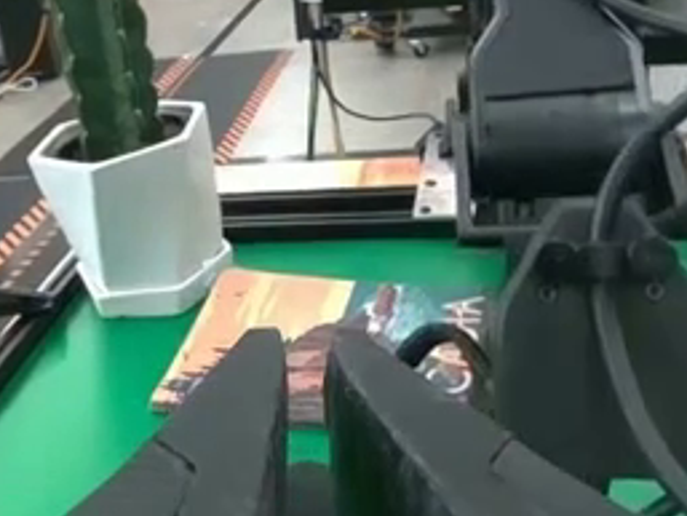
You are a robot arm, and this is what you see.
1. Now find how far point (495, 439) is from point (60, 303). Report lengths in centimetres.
approx. 65.0 cm
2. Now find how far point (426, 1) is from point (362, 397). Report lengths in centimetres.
approx. 101.4 cm
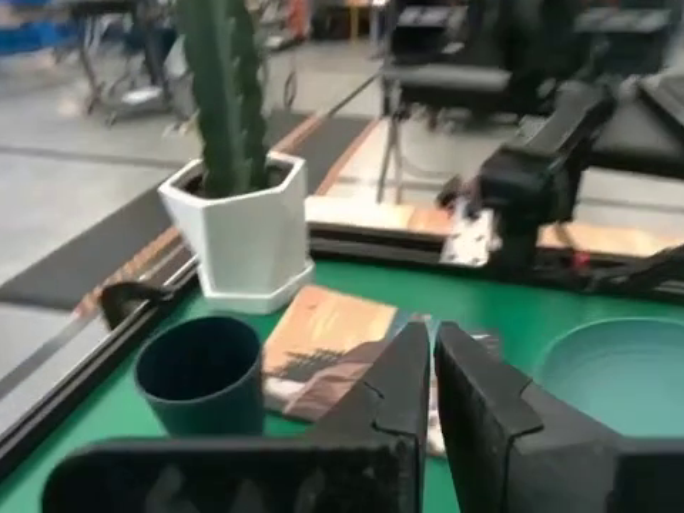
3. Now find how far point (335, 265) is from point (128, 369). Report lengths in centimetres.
approx. 24.5 cm
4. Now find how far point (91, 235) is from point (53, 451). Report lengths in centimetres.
approx. 235.7 cm
